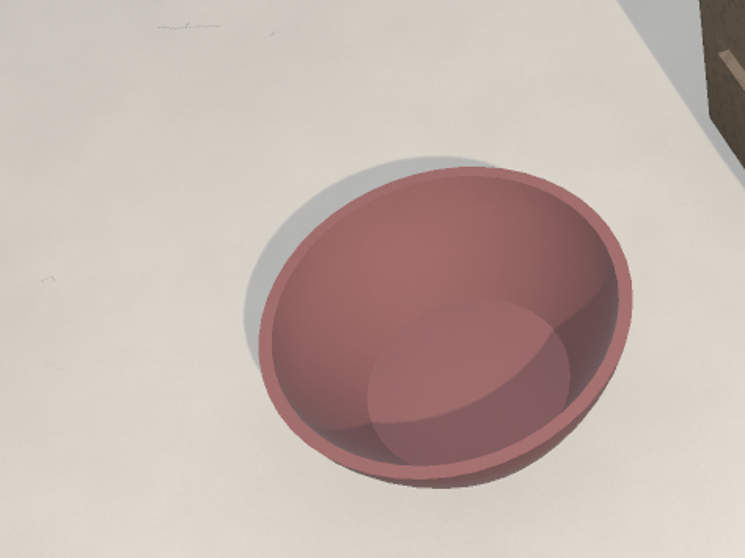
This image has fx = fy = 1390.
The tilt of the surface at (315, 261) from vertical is 18°.
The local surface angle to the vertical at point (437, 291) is 32°.
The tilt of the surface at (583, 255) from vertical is 24°.
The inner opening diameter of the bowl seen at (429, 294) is 3.2 in.
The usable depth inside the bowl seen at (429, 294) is 1.2 in.
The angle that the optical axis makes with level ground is 50°.
